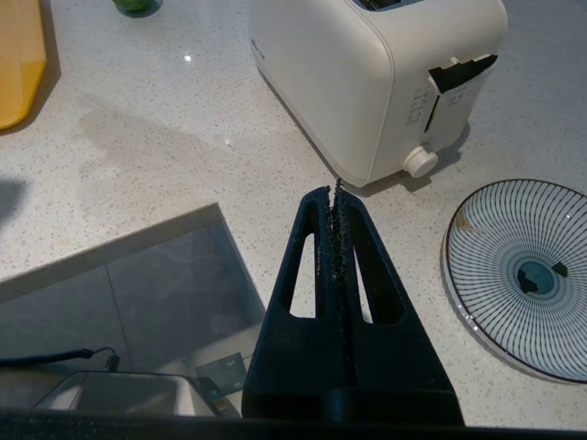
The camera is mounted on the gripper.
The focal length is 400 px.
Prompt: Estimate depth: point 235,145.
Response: 0.426 m.

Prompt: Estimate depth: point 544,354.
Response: 0.329 m.

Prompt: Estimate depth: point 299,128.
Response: 0.442 m.

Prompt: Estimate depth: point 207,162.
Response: 0.413 m.

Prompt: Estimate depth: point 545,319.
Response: 0.350 m.

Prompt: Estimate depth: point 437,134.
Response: 0.357 m.

